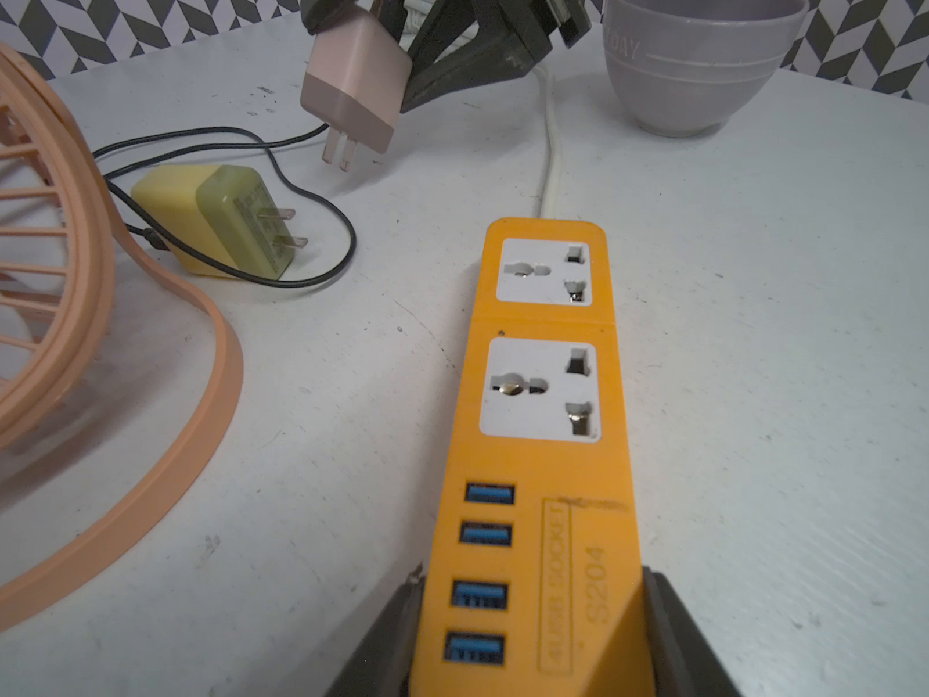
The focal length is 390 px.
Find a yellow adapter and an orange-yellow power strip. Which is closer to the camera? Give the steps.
Yellow adapter: at (209, 201), depth ≈ 16.8 cm
Orange-yellow power strip: at (535, 596), depth ≈ 8.5 cm
Compare the depths: 8.5 < 16.8
Closer: orange-yellow power strip
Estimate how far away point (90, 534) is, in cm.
11.7
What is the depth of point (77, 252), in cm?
11.4
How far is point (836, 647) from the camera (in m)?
0.107
